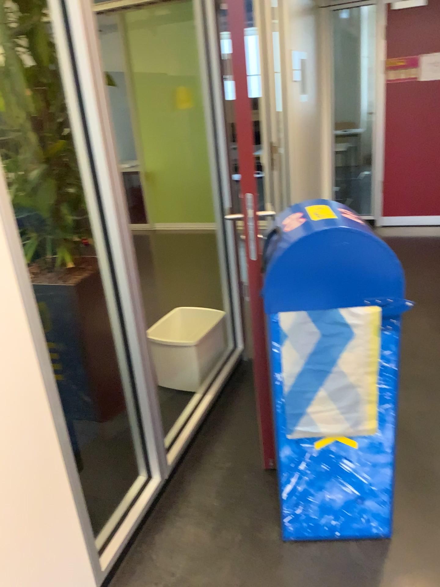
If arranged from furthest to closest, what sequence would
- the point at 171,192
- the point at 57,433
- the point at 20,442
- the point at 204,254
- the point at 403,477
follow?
1. the point at 204,254
2. the point at 171,192
3. the point at 403,477
4. the point at 57,433
5. the point at 20,442

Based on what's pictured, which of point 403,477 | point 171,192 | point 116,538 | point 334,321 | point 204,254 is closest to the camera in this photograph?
point 334,321

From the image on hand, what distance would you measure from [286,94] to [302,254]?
249 cm

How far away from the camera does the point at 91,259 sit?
2260mm

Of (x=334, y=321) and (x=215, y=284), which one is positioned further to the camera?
(x=215, y=284)

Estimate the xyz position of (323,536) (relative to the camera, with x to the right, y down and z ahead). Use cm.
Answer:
(35, 84, 165)

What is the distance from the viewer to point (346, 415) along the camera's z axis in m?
1.46

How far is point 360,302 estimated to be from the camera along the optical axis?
1326 mm

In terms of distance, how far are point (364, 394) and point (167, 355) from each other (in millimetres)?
1279

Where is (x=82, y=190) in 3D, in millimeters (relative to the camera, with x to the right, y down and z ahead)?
(-441, -313, 1578)

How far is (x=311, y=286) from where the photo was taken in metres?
1.32

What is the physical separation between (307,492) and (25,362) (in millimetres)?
991

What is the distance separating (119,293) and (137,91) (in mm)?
989

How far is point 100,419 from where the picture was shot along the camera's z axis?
7.48 feet

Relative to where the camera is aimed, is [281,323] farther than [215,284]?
No

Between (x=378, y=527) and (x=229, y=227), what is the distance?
1517 mm

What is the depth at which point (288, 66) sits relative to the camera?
3410 mm

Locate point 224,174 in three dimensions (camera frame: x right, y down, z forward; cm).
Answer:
(3, -56, 243)

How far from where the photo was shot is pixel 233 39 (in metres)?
2.30

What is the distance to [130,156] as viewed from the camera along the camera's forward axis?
7.03 ft

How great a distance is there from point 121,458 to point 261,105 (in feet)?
7.59

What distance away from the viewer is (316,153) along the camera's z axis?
4352 mm

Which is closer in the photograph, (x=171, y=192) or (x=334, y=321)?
(x=334, y=321)
